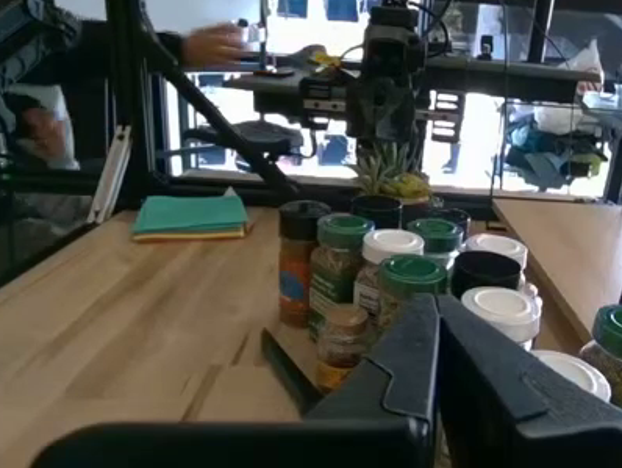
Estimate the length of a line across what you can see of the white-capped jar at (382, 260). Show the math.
Real size ≈ 6.3 cm
Edges: (354, 302), (403, 230)
Size in pixels = √((403 − 354)² + (302 − 230)²) = 87 px
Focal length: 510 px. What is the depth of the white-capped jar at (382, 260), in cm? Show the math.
Distance = focal length × real size / size in pixels = 510 × 6.3 / 87 = 36.9 cm
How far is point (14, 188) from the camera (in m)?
0.751
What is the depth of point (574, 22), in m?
2.803
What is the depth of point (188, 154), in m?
0.823
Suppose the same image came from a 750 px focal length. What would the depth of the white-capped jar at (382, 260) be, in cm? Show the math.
Distance = focal length × real size / size in pixels = 750 × 6.3 / 87 = 54.3 cm
